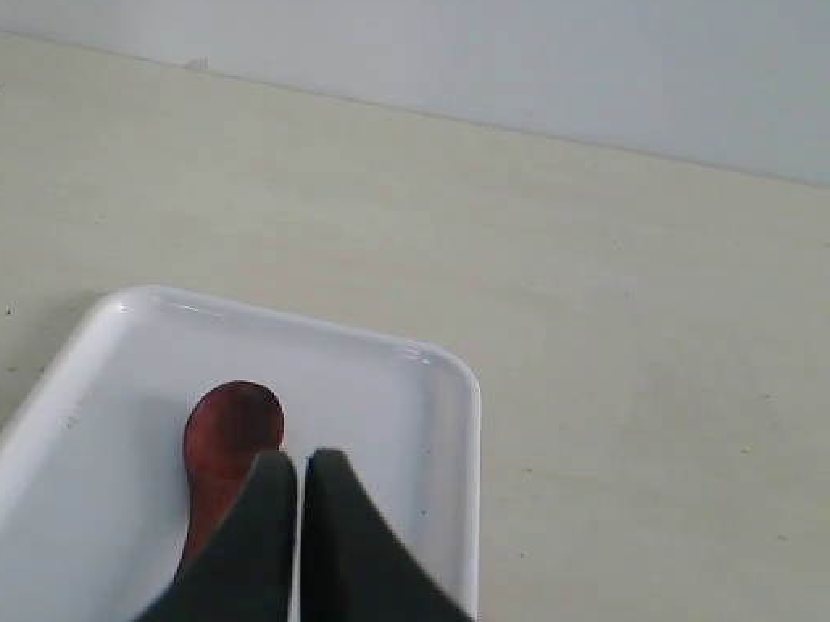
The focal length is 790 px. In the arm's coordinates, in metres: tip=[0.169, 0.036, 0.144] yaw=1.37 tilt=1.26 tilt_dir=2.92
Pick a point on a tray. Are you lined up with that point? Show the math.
Tray: pixel (58, 540)
Where the gripper would land, going straight down: below the picture
Error right in the picture ~ -0.083 m
Error up in the picture ~ 0.112 m
Picture right, in the arm's axes = (cos(yaw), sin(yaw)) = (cos(1.37), sin(1.37)) = (0.199, 0.980)
Picture up, in the arm's axes = (-sin(yaw), cos(yaw)) = (-0.980, 0.199)
Move = error right * picture right + error up * picture up = -0.083 * (0.199, 0.980) + 0.112 * (-0.980, 0.199) = (-0.126, -0.059) m
Target = tip + move = (0.169, 0.036) + (-0.126, -0.059) = (0.043, -0.023) m
Distance to move = sqrt((-0.126)**2 + (-0.059)**2) = 0.139 m
Lined up (within 0.02 m)? 0.139 >= 0.02, so no
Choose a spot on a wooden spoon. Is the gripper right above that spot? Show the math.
Wooden spoon: pixel (237, 422)
Where the gripper would land, going straight down: below the picture
Error right in the picture ~ -0.017 m
Error up in the picture ~ 0.164 m
Picture right, in the arm's axes = (cos(yaw), sin(yaw)) = (cos(1.37), sin(1.37)) = (0.199, 0.980)
Picture up, in the arm's axes = (-sin(yaw), cos(yaw)) = (-0.980, 0.199)
Move = error right * picture right + error up * picture up = -0.017 * (0.199, 0.980) + 0.164 * (-0.980, 0.199) = (-0.164, 0.016) m
Target = tip + move = (0.169, 0.036) + (-0.164, 0.016) = (0.005, 0.052) m
Distance to move = sqrt((-0.164)**2 + 0.016**2) = 0.165 m
Lined up (within 0.02 m)? 0.165 >= 0.02, so no
